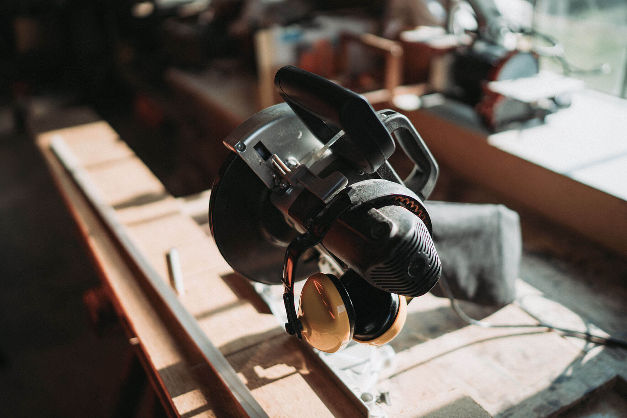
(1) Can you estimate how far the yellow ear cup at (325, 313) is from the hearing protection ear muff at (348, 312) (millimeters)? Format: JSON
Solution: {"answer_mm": 25}
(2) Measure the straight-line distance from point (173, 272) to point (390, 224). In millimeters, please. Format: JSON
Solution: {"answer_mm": 550}
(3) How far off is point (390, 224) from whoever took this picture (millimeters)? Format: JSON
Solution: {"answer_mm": 690}
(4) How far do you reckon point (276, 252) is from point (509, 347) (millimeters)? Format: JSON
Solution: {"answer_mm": 384}
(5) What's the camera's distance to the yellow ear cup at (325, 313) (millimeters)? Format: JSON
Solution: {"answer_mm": 766}
